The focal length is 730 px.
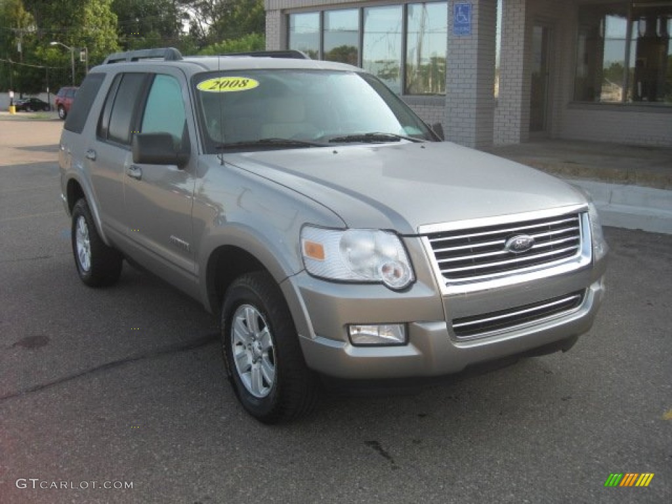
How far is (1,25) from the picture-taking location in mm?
79250

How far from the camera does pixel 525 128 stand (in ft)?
47.2

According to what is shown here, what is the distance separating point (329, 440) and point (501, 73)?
12.0m

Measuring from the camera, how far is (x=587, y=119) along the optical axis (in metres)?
15.0

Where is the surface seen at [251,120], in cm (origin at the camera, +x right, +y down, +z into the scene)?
(-52, -81, 449)

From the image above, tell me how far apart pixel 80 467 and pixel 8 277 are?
3847mm

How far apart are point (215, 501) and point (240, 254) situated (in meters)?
1.32

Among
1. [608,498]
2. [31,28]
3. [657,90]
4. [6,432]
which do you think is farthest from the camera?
[31,28]

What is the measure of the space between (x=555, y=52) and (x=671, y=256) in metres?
8.81

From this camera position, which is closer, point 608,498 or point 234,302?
point 608,498

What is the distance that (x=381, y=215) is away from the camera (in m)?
3.31

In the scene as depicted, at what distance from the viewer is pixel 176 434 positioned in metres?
3.70

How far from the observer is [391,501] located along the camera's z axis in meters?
3.11

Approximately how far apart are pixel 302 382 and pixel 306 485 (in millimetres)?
494

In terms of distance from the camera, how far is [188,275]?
4395 millimetres

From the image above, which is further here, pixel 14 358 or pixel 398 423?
pixel 14 358

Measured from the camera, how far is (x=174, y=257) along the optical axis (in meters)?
4.52

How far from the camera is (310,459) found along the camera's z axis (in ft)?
11.3

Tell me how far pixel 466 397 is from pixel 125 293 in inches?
130

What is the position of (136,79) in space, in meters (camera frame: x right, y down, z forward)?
(-1.46, -1.26, 5.38)

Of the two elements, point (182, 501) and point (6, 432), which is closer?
point (182, 501)

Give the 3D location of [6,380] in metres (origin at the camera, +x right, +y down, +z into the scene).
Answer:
(-1.97, 0.77, 4.39)

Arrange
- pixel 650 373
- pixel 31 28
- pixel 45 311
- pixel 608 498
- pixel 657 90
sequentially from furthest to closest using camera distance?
pixel 31 28
pixel 657 90
pixel 45 311
pixel 650 373
pixel 608 498
